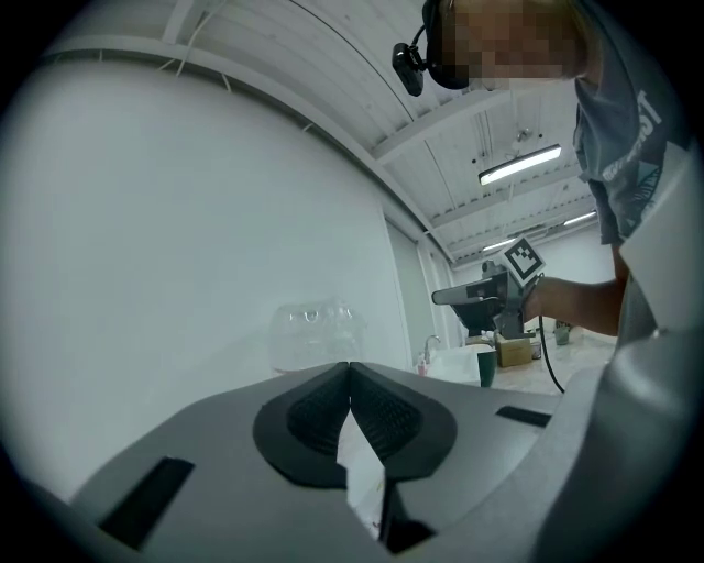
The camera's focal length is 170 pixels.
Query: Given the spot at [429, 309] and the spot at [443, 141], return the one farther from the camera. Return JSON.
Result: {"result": "spot at [429, 309]"}
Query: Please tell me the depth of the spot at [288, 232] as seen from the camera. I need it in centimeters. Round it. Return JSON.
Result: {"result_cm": 67}
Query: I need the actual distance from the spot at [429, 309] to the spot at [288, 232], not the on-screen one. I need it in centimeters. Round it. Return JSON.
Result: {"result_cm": 239}
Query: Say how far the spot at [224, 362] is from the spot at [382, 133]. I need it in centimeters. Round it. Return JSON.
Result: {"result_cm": 187}
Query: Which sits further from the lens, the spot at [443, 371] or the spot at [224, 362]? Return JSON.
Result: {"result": "spot at [443, 371]"}
